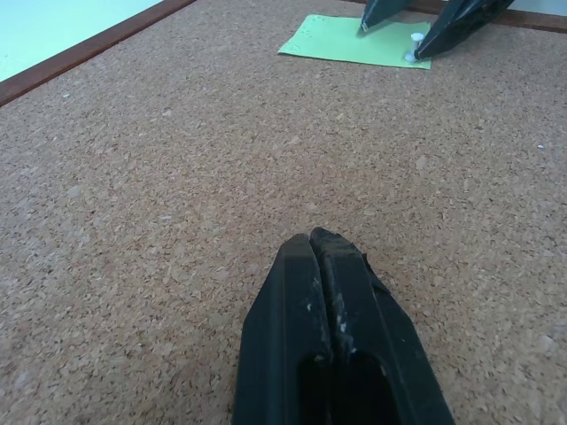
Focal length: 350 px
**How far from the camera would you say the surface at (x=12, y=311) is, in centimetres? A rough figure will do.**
about 10 centimetres

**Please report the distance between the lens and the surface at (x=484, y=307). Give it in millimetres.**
about 93 millimetres

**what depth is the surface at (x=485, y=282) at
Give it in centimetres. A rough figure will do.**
about 10 centimetres

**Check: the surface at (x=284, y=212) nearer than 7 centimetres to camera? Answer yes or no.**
no

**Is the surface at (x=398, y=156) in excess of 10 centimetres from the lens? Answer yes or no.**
yes

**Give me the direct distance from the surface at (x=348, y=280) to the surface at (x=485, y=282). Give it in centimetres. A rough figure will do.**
about 5 centimetres

